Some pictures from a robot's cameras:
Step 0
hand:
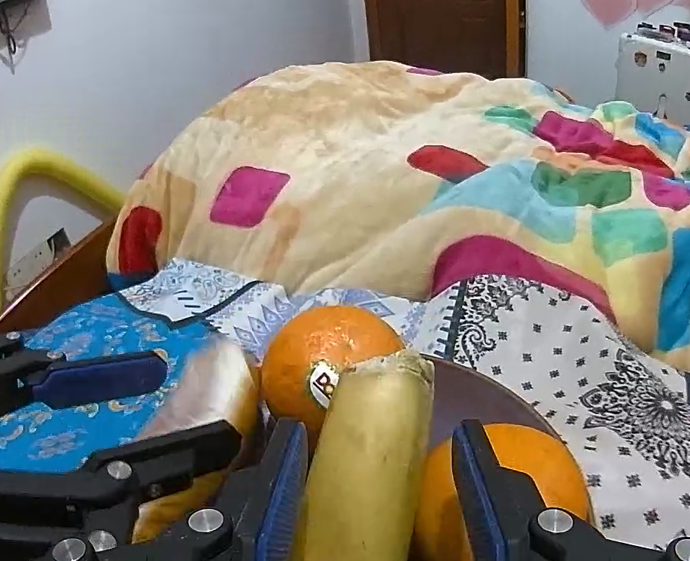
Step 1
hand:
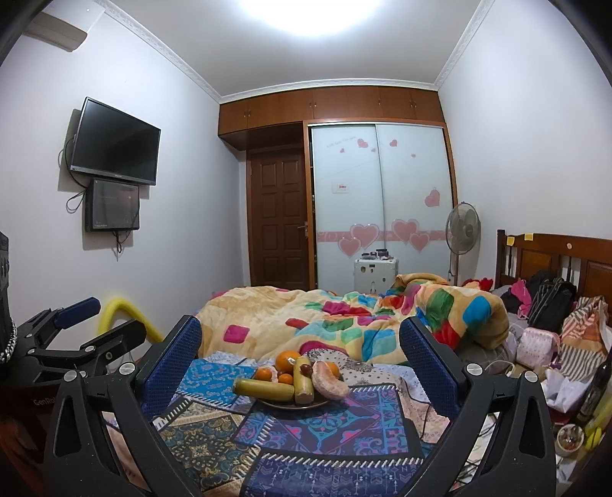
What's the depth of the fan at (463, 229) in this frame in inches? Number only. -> 60.4
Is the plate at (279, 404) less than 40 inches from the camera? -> yes
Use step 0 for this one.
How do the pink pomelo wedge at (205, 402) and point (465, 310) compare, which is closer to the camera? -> pink pomelo wedge at (205, 402)
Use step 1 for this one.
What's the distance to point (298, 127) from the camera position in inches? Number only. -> 91.5
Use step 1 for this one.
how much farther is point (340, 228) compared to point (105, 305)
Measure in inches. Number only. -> 49.6
